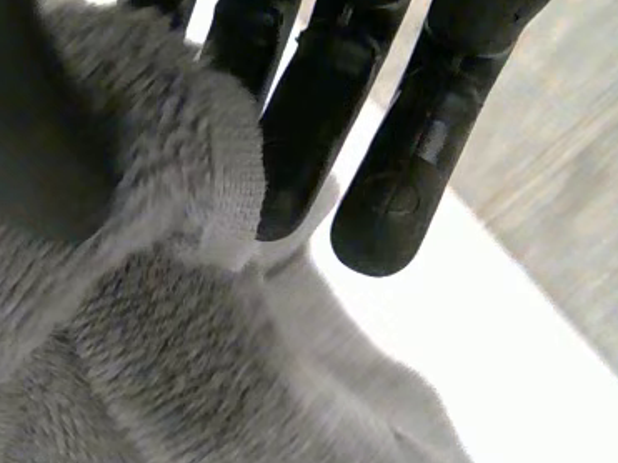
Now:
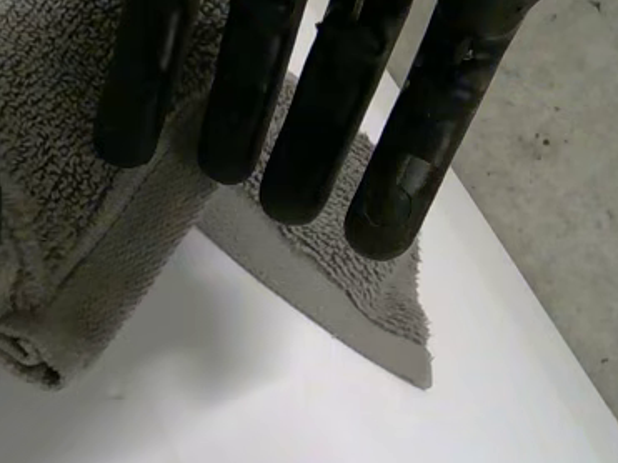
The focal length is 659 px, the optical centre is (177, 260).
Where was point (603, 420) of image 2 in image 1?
out of view
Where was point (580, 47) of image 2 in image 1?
out of view
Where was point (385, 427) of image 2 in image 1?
out of view
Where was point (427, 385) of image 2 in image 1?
out of view
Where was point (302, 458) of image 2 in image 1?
out of view
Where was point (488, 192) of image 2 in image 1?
out of view
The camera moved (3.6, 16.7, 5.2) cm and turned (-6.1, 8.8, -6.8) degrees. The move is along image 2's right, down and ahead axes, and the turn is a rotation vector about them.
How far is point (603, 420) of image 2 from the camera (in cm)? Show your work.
In image 1: out of view, so can't triangulate
Depth: about 49.5 cm
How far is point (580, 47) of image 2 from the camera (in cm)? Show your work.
In image 1: out of view, so can't triangulate
Depth: about 55.3 cm
